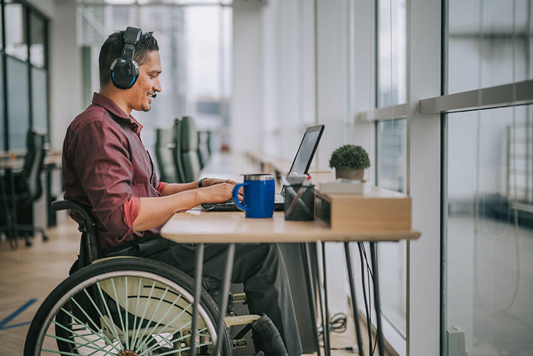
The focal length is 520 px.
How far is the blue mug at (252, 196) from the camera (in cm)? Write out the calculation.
Opposite edges: (254, 174), (254, 218)
True span ≈ 12.3 cm
Span in the image = 218 − 174 = 44 px
Distance from the camera = focal length × true span ÷ span in the image = 520 × 12.3 ÷ 44 = 145.4 cm
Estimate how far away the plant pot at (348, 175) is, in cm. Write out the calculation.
Opposite edges: (335, 174), (364, 174)
True span ≈ 8.1 cm
Span in the image = 364 − 335 = 29 px
Distance from the camera = focal length × true span ÷ span in the image = 520 × 8.1 ÷ 29 = 145.2 cm
